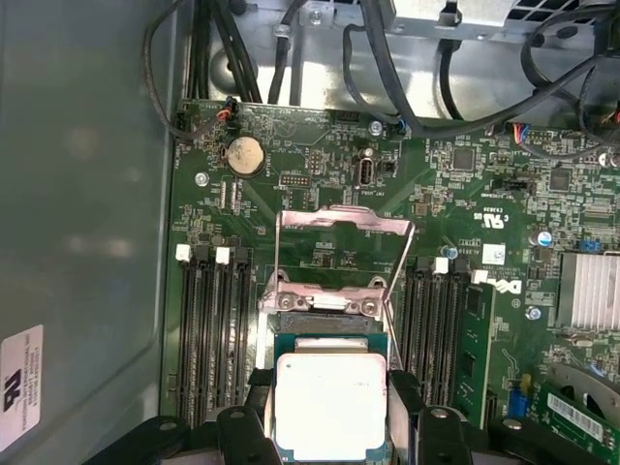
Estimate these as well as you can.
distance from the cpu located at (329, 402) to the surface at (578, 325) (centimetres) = 16.0
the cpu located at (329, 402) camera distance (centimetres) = 14.3
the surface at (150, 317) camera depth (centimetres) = 20.3
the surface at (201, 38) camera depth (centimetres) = 22.5
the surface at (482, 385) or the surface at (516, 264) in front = surface at (482, 385)
